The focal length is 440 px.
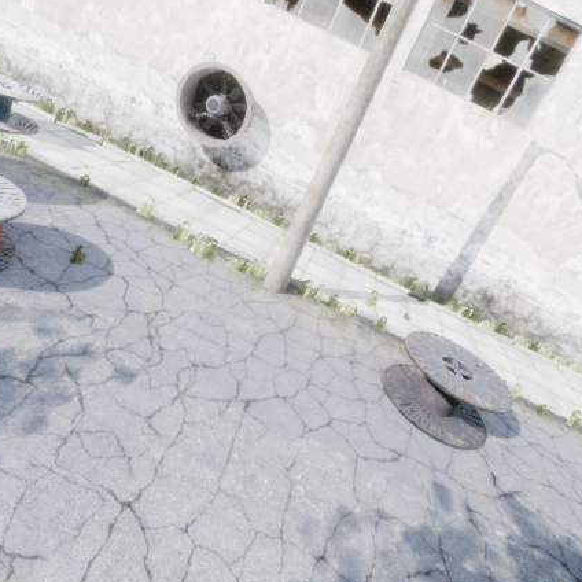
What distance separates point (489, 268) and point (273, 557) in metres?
10.9

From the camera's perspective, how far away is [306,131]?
1244cm

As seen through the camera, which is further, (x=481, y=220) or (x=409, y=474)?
(x=481, y=220)

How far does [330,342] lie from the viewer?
855cm

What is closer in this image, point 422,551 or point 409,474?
point 422,551

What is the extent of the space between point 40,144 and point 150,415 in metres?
9.05

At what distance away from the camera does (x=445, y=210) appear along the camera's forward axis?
1246 centimetres

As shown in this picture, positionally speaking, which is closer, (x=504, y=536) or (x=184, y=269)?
(x=504, y=536)

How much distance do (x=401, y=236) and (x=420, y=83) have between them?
14.0ft

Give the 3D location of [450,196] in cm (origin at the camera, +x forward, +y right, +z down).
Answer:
(1230, 461, -271)

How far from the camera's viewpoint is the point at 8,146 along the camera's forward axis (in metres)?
9.97

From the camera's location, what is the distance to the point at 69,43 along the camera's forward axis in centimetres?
1291

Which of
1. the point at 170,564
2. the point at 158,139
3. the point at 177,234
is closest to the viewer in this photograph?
the point at 170,564

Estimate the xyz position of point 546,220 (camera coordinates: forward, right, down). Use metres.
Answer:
(12.00, 7.24, -2.01)

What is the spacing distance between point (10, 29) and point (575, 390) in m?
19.3

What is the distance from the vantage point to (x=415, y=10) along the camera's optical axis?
11.0 metres

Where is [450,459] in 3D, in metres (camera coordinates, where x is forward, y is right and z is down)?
(6.93, 2.53, 2.63)

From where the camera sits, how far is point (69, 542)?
3.85 m

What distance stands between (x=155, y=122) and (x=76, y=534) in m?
12.0

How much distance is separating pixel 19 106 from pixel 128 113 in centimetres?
306

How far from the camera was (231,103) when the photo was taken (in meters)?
12.8

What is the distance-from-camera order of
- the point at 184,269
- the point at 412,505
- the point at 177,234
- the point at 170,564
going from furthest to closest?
1. the point at 177,234
2. the point at 184,269
3. the point at 412,505
4. the point at 170,564

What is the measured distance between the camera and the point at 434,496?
19.9 feet
